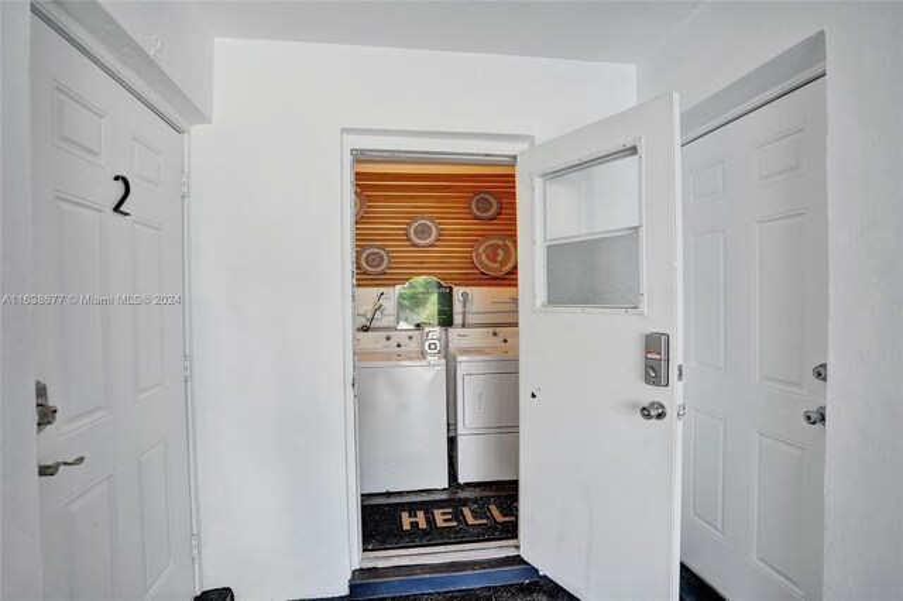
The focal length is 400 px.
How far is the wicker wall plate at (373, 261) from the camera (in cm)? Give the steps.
Edge pixels: (356, 259), (390, 259)
True size ≈ 30.2 cm
Apparent size = 390 − 356 = 34 px
Distance from the camera = focal length × true size / apparent size = 400 × 30.2 / 34 = 355.3 cm
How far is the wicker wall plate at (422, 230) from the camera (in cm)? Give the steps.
Edge pixels: (406, 231), (439, 231)
True size ≈ 29.9 cm
Apparent size = 439 − 406 = 33 px
Distance from the camera = focal length × true size / apparent size = 400 × 29.9 / 33 = 362.4 cm
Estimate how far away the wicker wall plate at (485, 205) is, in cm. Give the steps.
Edge pixels: (468, 205), (501, 205)
True size ≈ 30.0 cm
Apparent size = 501 − 468 = 33 px
Distance from the camera = focal length × true size / apparent size = 400 × 30.0 / 33 = 363.6 cm
